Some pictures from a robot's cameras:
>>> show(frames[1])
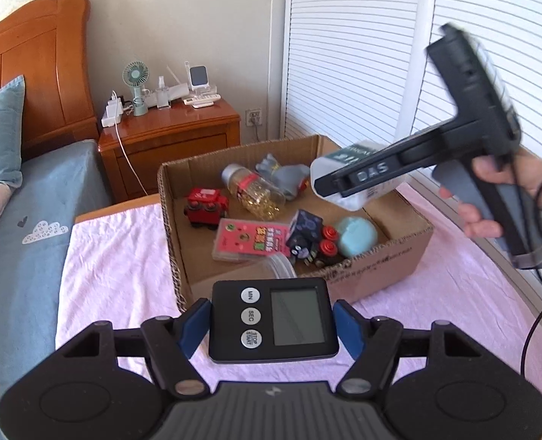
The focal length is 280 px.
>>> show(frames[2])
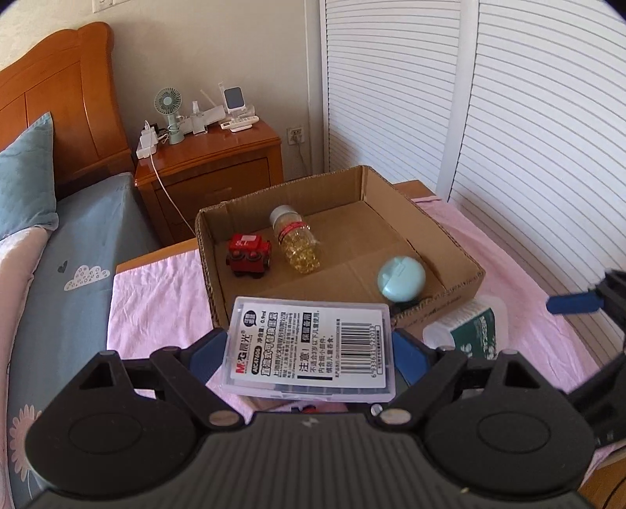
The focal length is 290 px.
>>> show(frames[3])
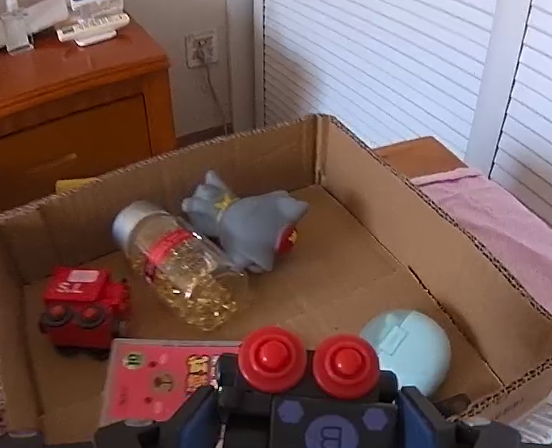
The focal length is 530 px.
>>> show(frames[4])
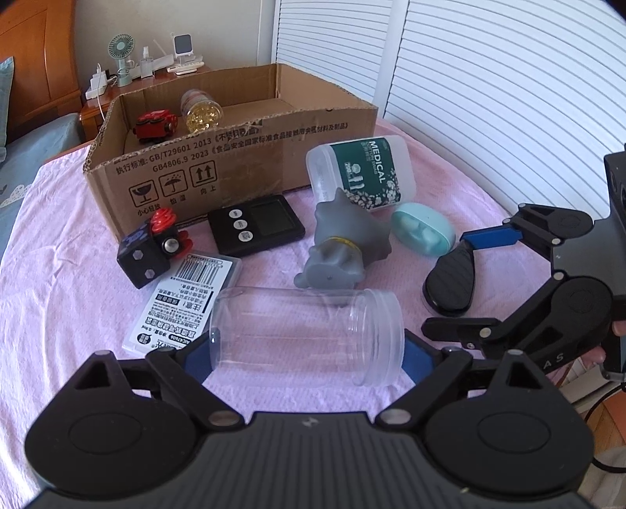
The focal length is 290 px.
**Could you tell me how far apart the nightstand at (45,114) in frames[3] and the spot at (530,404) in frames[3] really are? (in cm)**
79.8 centimeters

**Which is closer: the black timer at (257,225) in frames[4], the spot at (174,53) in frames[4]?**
the black timer at (257,225) in frames[4]

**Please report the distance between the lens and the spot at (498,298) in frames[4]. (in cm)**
20.9 centimeters

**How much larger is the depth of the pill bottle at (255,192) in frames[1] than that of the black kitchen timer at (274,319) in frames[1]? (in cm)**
21.0 centimeters

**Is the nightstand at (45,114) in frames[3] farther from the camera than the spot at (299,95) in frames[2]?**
no

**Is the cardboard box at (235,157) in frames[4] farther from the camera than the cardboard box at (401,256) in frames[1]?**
no

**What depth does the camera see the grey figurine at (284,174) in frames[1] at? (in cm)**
37.4 centimeters

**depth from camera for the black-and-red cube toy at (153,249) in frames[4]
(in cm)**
17.0 centimeters

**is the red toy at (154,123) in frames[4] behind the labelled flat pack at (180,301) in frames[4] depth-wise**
yes

